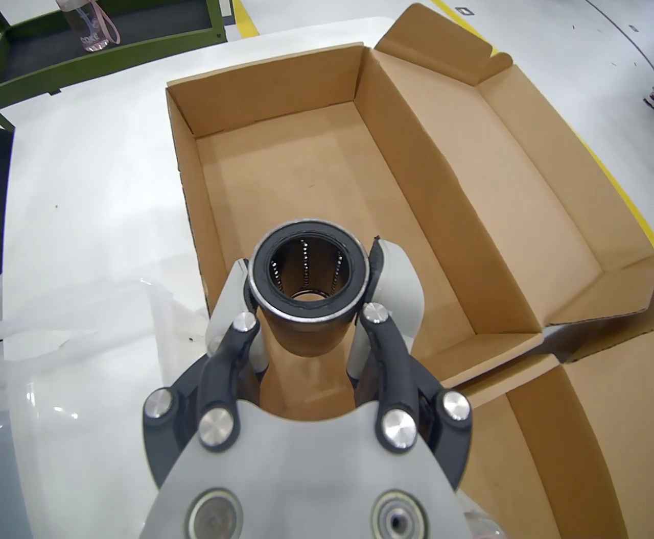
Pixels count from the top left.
farther from viewpoint the surface at (148, 268) vs the dark cylindrical bearing at pixel (309, 278):
surface at (148, 268)
the surface at (520, 254) distance from lens (centimetres):
18.0
depth to the surface at (528, 328) (centimetres):
16.6
